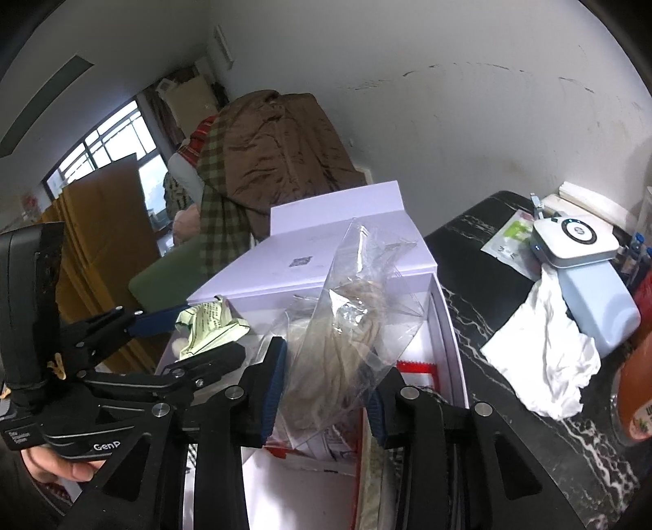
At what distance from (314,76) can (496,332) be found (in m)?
0.820

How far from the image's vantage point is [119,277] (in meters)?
0.726

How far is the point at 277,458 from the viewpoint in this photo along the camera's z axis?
0.472 ft

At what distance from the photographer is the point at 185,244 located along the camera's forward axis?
82.7 cm

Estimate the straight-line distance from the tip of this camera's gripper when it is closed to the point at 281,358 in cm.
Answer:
3.3

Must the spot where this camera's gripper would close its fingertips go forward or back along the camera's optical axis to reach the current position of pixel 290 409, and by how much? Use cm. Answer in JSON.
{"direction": "back", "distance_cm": 3.0}

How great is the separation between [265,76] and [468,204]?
44.07 inches

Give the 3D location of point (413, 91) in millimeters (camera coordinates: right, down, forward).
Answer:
(175, -356, 358)

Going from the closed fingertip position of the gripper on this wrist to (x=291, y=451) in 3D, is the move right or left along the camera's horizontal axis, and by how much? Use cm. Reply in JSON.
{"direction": "left", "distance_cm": 2.0}

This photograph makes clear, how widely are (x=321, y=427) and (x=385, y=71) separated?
1.912 ft

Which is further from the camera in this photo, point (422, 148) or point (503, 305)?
point (422, 148)

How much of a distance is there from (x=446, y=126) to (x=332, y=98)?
40.7 cm

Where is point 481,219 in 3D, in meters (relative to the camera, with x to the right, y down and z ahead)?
(0.201, -0.074, 0.264)

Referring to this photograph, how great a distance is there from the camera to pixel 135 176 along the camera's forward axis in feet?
2.899

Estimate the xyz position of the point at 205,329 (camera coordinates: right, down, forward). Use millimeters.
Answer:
(-78, 34, 152)

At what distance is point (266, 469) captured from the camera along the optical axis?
13.9cm

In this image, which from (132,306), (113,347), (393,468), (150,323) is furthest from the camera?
(132,306)

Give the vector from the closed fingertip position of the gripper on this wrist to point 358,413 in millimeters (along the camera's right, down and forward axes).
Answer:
(20, 42, 0)

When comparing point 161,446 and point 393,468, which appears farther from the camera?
point 393,468

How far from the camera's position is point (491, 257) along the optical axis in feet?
0.717

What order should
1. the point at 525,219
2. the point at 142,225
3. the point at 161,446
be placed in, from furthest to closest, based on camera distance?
the point at 142,225
the point at 525,219
the point at 161,446

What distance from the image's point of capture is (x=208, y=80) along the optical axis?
1902mm

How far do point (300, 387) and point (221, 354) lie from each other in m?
0.058

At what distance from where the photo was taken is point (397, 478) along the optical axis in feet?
0.323

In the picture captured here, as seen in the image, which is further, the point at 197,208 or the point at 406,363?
the point at 197,208

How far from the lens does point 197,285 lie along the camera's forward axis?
891mm

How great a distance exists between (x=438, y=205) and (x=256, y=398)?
1.791 feet
